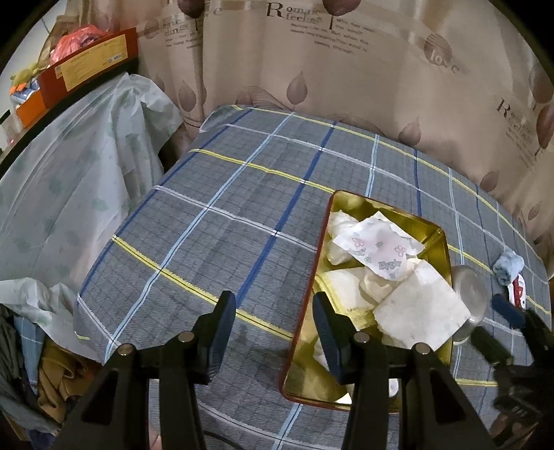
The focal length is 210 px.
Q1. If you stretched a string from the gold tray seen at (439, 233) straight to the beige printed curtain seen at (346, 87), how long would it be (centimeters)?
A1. 35.7cm

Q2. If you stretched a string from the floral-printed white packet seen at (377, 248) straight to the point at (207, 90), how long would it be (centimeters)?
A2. 49.0cm

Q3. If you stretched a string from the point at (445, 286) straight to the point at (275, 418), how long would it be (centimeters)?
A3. 20.8cm

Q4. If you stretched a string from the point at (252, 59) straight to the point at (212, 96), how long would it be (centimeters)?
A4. 13.6cm

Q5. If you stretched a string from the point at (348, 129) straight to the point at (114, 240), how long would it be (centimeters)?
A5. 50.9cm

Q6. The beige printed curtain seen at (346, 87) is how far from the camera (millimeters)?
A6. 358mm

